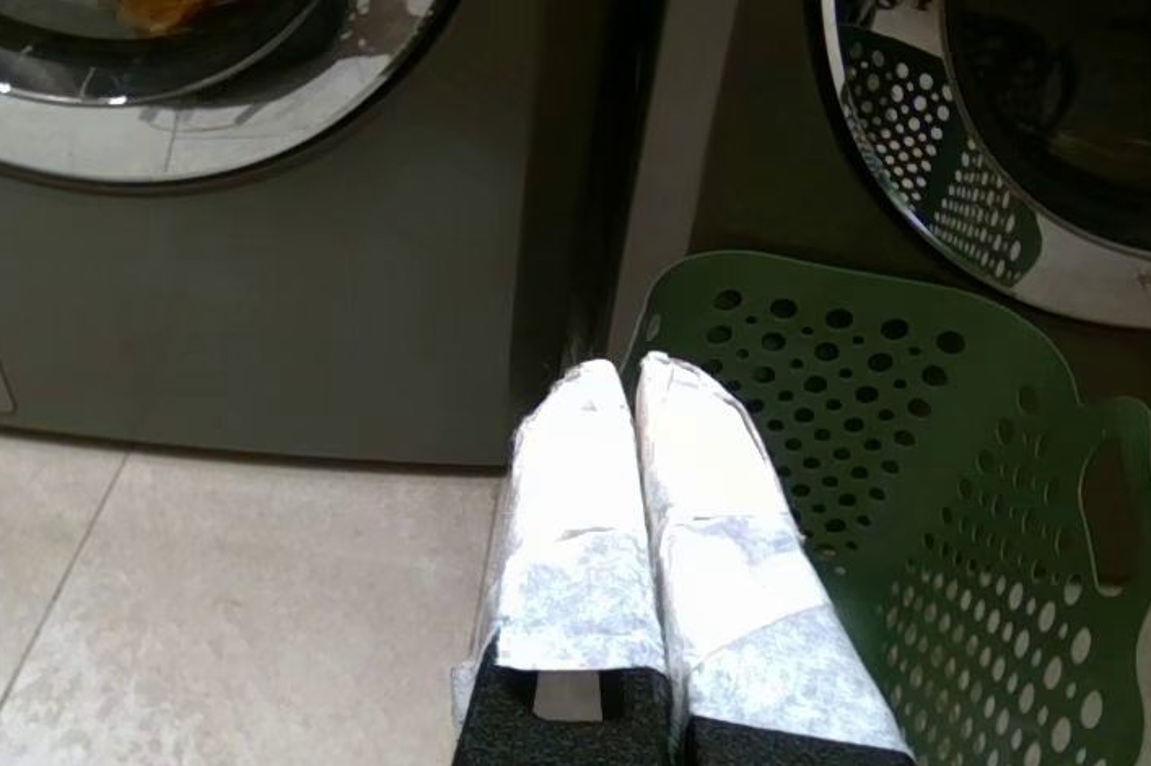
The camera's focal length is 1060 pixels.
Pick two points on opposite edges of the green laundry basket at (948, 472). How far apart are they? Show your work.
True span ~ 35.0 cm
Edges: (805, 263), (1139, 752)
Span in pixels = sqrt((1139 - 805)**2 + (752 - 263)**2) = 592 px
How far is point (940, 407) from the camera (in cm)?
74.5
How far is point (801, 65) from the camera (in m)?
0.617
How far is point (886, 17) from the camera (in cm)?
58.4
